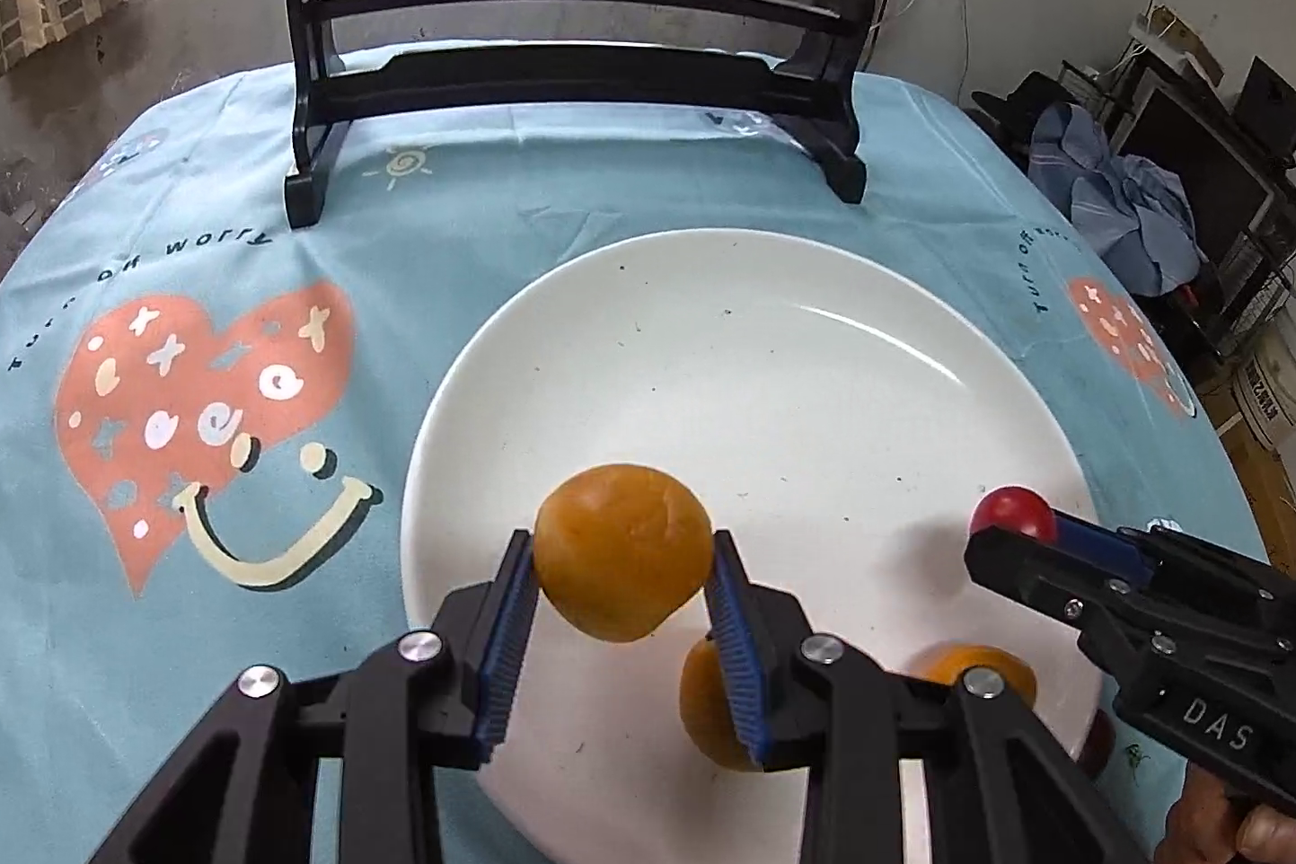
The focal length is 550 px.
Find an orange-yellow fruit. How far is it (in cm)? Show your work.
Pixel: (621, 536)
Edges: (553, 604), (686, 488)
Size in the image = sqrt((686 - 553)**2 + (604 - 488)**2) = 176 px
Real size ~ 3.7 cm
Distance = focal length * real size / size in the image = 550 * 3.7 / 176 = 11.6 cm
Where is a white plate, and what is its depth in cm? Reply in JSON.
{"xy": [835, 414], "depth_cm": 21.2}
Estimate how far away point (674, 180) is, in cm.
30.4
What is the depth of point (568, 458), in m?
0.183
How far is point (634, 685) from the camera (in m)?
0.142
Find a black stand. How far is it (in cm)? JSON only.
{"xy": [806, 94], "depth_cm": 33.8}
